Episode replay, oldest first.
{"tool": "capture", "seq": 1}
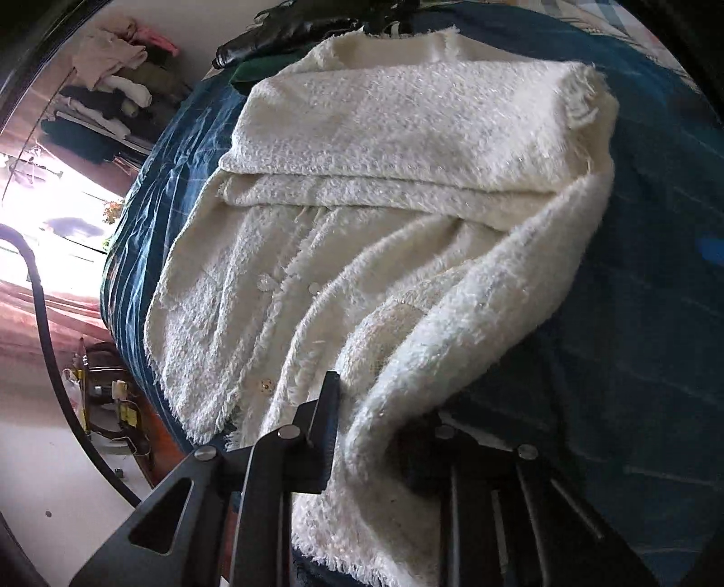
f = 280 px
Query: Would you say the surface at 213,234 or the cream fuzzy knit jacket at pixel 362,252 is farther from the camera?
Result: The surface at 213,234 lies farther out.
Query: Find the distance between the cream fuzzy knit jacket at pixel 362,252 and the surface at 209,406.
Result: I'd say 19.2 cm.
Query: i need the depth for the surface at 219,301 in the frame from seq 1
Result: Approximately 24.4 cm.
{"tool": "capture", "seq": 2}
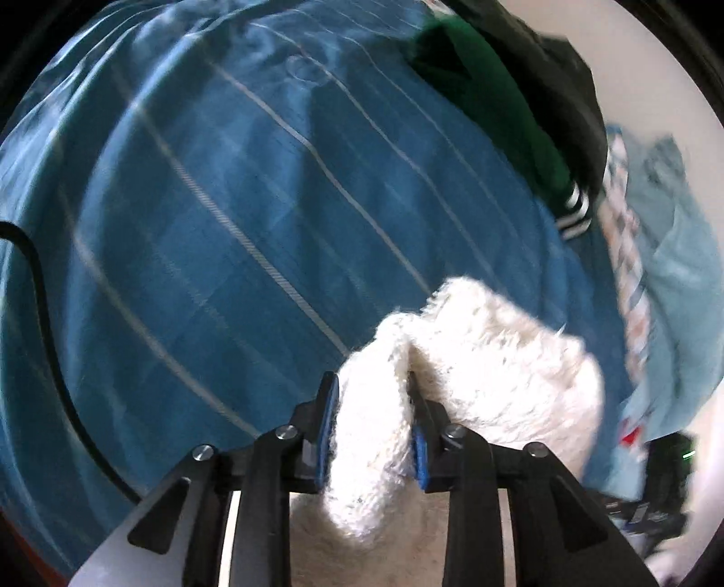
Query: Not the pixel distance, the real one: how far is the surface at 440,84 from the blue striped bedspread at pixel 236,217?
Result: Best guess: 26.8 cm.
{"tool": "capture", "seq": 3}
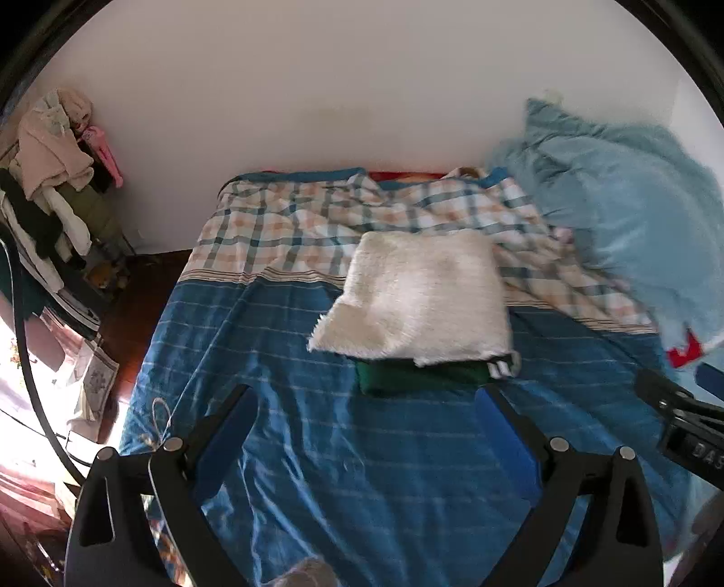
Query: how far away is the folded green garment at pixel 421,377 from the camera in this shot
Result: Somewhere near 48.7 cm.
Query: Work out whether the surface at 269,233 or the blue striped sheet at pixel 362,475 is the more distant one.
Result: The surface at 269,233 is further.
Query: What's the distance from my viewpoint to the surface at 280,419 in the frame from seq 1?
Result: The depth is 17.8 cm.
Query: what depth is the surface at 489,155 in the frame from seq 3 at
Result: It's roughly 114.5 cm from the lens.
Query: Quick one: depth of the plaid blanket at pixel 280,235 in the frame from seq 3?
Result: Approximately 75.5 cm.
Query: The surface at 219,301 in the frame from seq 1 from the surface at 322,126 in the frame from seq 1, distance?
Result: 19.4 cm or so.
